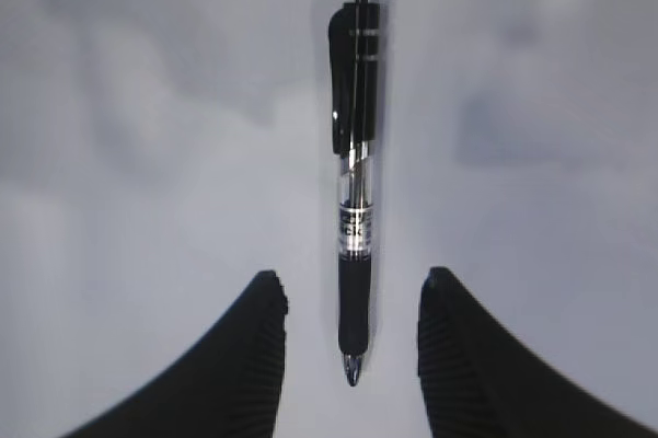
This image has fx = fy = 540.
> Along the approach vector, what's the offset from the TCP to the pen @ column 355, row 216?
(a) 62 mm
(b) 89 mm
a
